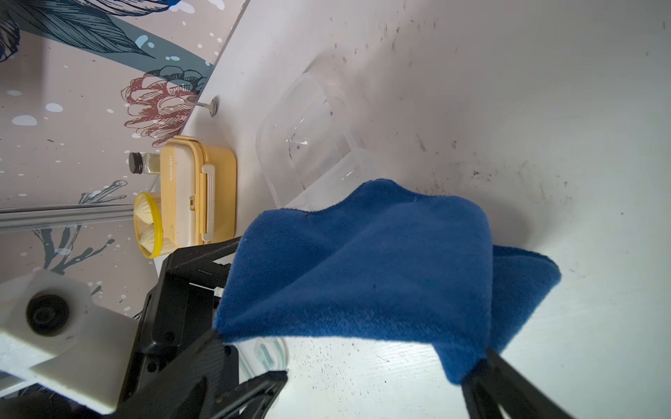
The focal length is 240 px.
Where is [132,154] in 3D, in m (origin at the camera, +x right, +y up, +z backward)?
(-0.432, 0.104, -0.497)

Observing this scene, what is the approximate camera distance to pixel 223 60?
18.32 inches

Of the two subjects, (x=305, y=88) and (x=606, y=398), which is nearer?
(x=606, y=398)

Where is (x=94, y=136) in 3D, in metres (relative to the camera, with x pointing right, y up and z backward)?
(-0.589, 0.159, -0.570)

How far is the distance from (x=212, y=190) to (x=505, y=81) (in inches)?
16.98

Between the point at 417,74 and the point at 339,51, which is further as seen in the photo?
the point at 339,51

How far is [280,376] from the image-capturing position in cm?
12.7

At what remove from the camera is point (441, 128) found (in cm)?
24.8

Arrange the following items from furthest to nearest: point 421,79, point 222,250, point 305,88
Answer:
point 305,88 → point 421,79 → point 222,250

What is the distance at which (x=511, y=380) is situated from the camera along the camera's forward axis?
0.067 metres

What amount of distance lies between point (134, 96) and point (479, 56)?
671mm

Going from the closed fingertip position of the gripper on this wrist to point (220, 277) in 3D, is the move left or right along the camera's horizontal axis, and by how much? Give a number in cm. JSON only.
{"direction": "left", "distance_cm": 10.4}

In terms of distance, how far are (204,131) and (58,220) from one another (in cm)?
59.1

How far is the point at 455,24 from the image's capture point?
0.233 metres

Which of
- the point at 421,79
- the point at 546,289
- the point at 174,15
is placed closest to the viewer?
the point at 546,289

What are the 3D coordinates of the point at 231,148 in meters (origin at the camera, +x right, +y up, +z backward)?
(-0.211, 0.110, -0.472)

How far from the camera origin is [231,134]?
18.38 inches

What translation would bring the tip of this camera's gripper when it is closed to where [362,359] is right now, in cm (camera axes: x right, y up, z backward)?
(3.6, -14.6, -23.1)

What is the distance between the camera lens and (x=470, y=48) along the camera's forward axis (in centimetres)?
22.7

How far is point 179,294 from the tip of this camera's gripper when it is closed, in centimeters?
15.4

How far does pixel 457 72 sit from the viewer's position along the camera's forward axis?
9.27 inches

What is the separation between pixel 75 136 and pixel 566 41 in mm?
875

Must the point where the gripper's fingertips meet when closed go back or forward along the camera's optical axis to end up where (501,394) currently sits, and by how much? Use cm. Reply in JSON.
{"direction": "back", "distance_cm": 2.7}

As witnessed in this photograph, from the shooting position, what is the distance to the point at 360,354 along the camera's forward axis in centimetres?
32.8

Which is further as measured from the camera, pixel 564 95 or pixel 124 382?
pixel 564 95

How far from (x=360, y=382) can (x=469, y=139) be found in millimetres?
325

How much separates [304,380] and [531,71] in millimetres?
483
